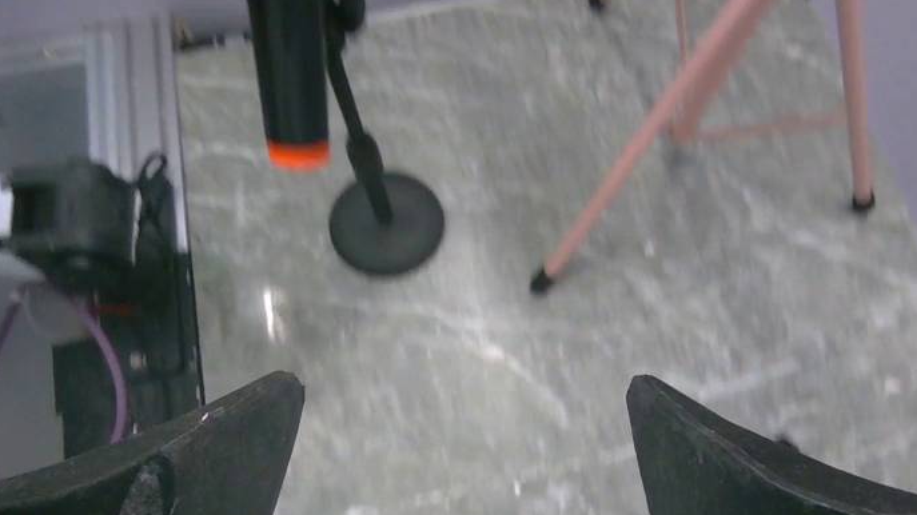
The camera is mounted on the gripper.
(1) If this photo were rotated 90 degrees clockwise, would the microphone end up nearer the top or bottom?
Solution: Top.
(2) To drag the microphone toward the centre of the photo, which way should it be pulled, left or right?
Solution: Right.
